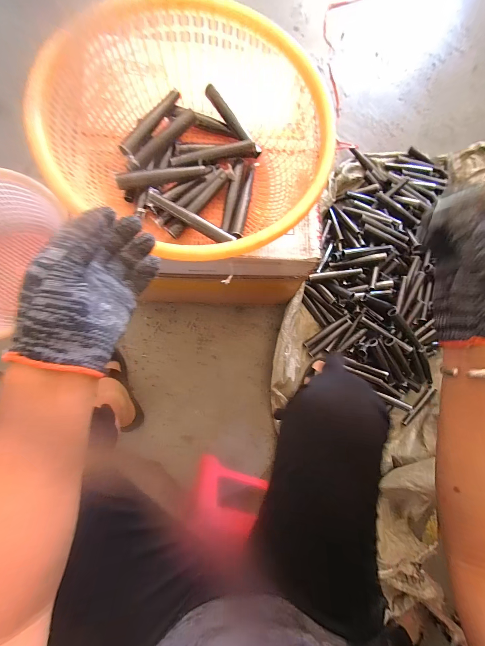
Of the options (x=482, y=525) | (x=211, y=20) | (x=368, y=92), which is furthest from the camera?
(x=368, y=92)

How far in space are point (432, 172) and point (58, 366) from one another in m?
1.10

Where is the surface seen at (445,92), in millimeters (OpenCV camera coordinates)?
(722, -809, 922)

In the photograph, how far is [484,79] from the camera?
962mm

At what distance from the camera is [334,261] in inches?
28.46

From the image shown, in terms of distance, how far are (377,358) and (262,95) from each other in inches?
24.46

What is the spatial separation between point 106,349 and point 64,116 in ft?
1.28

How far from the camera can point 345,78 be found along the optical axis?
914 millimetres

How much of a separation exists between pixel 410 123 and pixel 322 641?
1303 millimetres

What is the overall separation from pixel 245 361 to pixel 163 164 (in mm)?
487

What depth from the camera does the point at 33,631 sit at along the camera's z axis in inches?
7.02

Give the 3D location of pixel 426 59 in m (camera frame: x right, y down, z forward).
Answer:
(0.658, -0.933, 0.939)

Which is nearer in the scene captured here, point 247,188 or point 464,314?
point 464,314

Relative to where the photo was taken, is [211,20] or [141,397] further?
[141,397]

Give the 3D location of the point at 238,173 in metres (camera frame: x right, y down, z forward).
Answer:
(-0.006, -0.262, 0.470)

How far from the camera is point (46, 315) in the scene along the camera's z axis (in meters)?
0.18

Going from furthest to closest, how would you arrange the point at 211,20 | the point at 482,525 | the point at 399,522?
the point at 399,522
the point at 211,20
the point at 482,525

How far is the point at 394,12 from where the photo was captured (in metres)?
0.96

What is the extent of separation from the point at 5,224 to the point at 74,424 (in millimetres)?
828

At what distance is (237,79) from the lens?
0.47 metres

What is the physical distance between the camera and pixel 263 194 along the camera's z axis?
495mm

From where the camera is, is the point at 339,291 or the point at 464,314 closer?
the point at 464,314

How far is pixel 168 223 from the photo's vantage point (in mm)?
456
